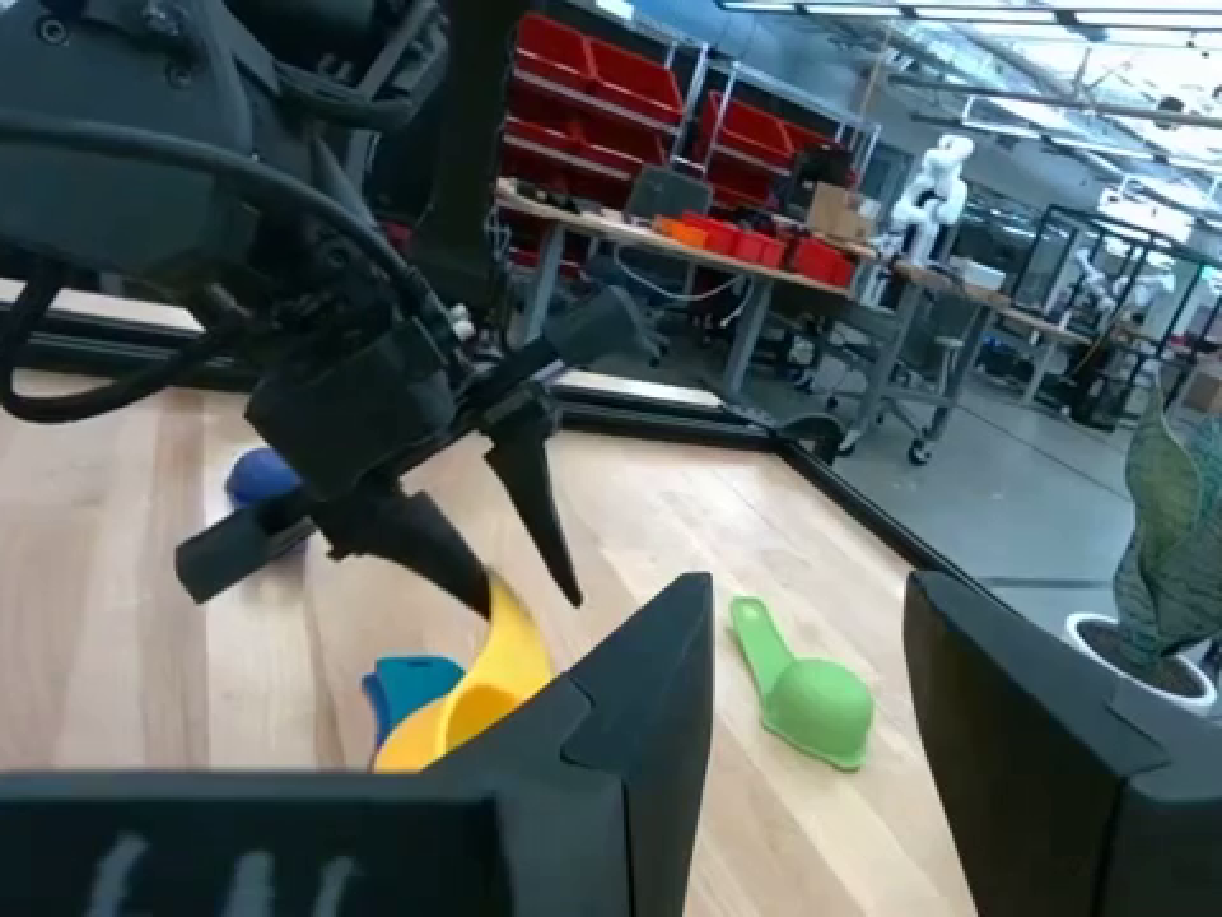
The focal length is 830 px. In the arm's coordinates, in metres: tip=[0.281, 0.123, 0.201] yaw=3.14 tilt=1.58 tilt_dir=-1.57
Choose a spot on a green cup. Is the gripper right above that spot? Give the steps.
Green cup: at (810, 689)
Spot straight below the gripper: below the image
Offset right in the image ~ 0.089 m
Offset up in the image ~ 0.277 m
Image right, in the arm's axes = (cos(yaw), sin(yaw)) = (cos(3.14), sin(3.14)) = (-1.000, 0.002)
Image up, in the arm's axes = (-sin(yaw), cos(yaw)) = (-0.002, -1.000)
Move = offset right * image right + offset up * image up = 0.089 * (-1.000, 0.002) + 0.277 * (-0.002, -1.000) = (-0.090, -0.277) m
Target = tip + move = (0.281, 0.123) + (-0.090, -0.277) = (0.191, -0.154) m
Distance to move = sqrt((-0.090)**2 + (-0.277)**2) = 0.291 m
Lined up (within 0.02 m)? 0.291 >= 0.02, so no
